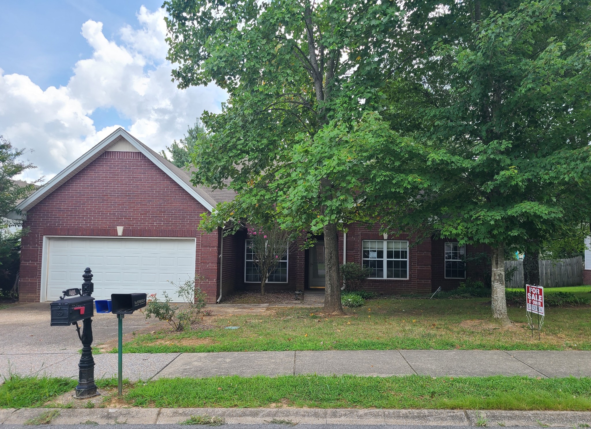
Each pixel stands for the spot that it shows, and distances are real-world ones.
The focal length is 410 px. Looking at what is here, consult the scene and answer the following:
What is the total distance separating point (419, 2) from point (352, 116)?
317 centimetres

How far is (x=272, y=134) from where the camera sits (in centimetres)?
1052

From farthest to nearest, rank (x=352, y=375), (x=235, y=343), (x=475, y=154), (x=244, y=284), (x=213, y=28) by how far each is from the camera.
1. (x=244, y=284)
2. (x=213, y=28)
3. (x=475, y=154)
4. (x=235, y=343)
5. (x=352, y=375)

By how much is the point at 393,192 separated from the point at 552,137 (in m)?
3.46

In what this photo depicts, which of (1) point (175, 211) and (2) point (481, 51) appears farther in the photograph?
(1) point (175, 211)

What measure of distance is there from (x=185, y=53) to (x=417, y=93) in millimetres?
6907

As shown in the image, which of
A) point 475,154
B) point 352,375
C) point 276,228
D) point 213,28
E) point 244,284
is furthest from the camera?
point 244,284

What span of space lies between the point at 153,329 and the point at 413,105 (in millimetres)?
8568

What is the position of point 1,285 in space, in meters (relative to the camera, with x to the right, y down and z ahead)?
(-10.10, 2.45, 14.09)

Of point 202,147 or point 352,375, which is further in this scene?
point 202,147

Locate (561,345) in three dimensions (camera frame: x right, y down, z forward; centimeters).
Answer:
(500, 245, 770)

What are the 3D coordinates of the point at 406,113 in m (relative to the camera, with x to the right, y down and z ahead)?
(2.92, -2.66, 10.80)

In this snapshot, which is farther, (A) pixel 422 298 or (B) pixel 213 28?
(A) pixel 422 298

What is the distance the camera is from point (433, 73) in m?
10.7

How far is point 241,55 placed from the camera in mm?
9742

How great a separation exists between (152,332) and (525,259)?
1218cm

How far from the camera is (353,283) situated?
15.9m

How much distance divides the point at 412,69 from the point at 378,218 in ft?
14.5

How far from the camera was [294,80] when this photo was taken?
411 inches

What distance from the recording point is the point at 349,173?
826 cm

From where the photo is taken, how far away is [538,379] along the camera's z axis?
557cm

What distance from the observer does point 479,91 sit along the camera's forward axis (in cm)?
851

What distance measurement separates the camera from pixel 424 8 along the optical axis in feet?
33.0
